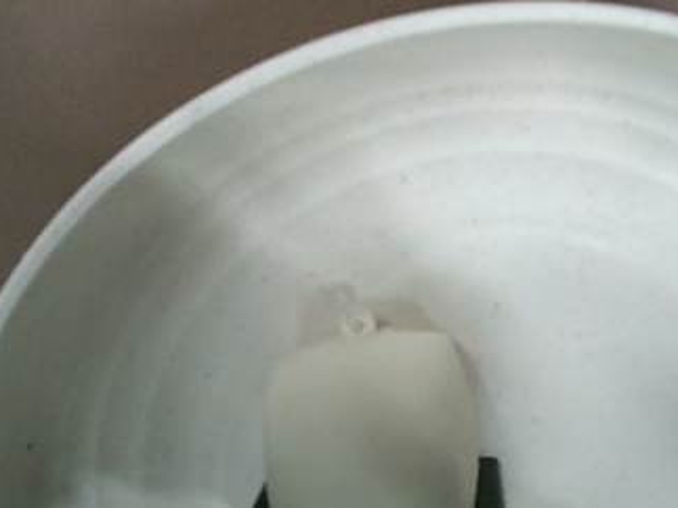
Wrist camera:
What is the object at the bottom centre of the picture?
It is a smooth, off-white, rounded block-like object with a small loop on its top end.
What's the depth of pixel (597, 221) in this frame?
13.6 centimeters
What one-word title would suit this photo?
Gripping
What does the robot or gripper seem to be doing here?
It seems to be picking something up from a round container or setting it down there.
